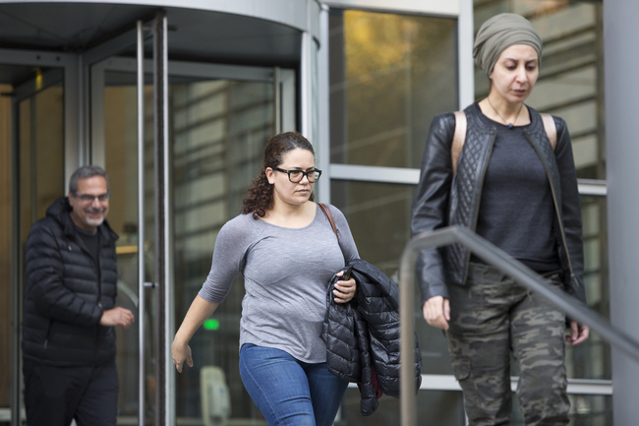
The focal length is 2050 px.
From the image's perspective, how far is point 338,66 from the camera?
1480 centimetres

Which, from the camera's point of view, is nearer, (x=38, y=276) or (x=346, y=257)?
(x=346, y=257)

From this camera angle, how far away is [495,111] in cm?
739

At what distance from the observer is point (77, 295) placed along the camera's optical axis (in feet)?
38.6

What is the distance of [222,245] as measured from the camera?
8.37 metres

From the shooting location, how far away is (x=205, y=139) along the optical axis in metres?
15.4

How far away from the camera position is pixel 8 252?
14070mm

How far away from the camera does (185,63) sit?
14.1 metres

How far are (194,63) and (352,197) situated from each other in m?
1.50

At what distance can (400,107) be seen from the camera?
1507cm

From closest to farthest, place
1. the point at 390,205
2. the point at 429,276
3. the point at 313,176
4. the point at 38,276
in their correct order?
the point at 429,276 < the point at 313,176 < the point at 38,276 < the point at 390,205

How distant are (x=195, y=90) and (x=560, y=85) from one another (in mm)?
3089

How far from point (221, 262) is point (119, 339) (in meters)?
6.87

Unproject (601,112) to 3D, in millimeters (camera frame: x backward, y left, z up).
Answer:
(-16016, -2195, 782)

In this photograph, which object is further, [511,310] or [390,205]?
[390,205]

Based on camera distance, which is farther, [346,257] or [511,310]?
[346,257]

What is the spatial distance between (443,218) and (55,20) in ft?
18.4

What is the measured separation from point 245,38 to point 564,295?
25.9ft

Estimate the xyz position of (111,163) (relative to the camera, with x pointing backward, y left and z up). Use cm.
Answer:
(-1399, 142, 33)

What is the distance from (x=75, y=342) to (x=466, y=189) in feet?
16.9

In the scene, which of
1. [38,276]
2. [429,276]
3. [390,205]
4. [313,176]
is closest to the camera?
[429,276]

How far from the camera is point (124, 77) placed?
13.1 m

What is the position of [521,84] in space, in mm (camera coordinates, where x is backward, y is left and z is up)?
(-7160, -704, 449)
